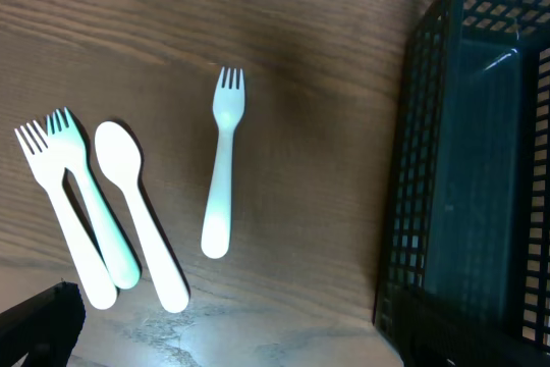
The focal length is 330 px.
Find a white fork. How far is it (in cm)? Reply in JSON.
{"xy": [47, 168], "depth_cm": 26.6}
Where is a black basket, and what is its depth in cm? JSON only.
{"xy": [468, 254], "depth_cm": 26.7}
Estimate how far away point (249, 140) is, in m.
0.280
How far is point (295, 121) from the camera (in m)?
0.282
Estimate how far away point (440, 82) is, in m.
0.218
